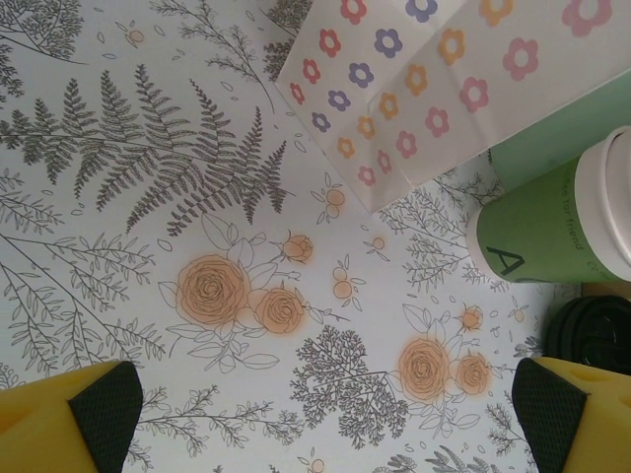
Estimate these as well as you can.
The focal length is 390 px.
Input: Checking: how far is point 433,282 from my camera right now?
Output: roughly 0.273 metres
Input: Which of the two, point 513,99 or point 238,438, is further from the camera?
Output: point 238,438
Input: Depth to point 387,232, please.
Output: roughly 0.268 metres
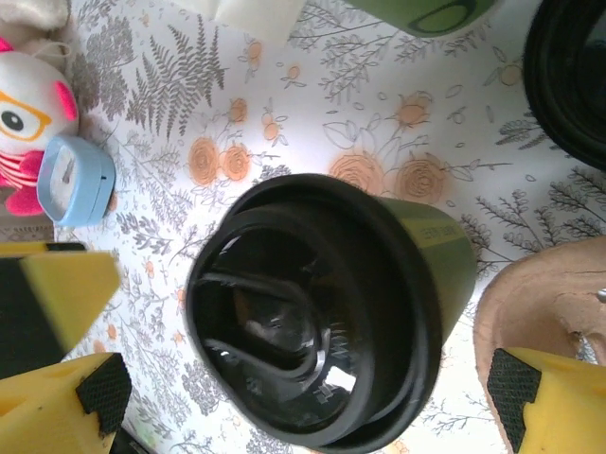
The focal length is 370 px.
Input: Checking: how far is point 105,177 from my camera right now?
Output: roughly 0.400 metres
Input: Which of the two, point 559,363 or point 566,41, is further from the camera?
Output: point 566,41
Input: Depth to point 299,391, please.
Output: roughly 0.105 metres
